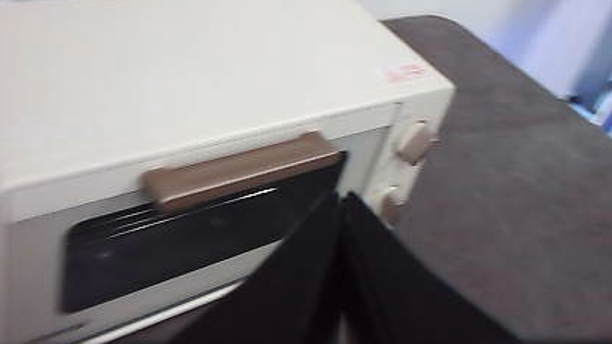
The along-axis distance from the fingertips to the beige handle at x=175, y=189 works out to twenty-four centimetres.
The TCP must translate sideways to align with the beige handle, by ten centimetres left.
